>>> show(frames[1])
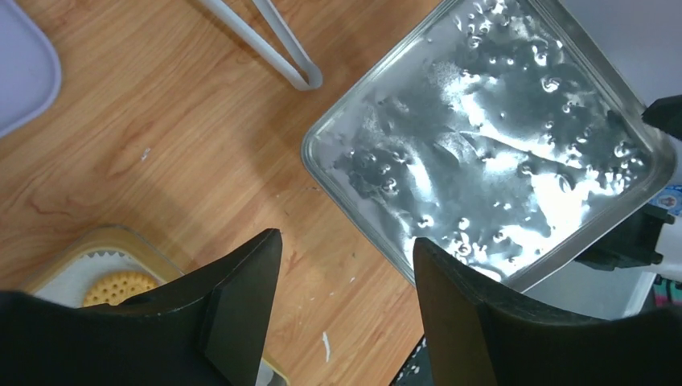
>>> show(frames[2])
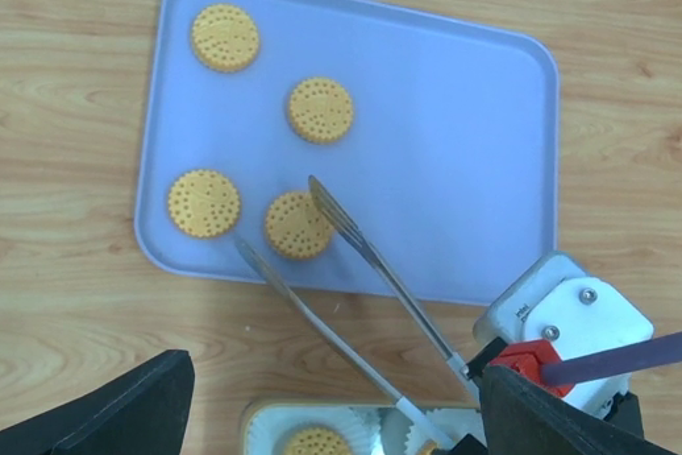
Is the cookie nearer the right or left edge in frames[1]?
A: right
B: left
B
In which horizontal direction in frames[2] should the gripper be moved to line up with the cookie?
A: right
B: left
B
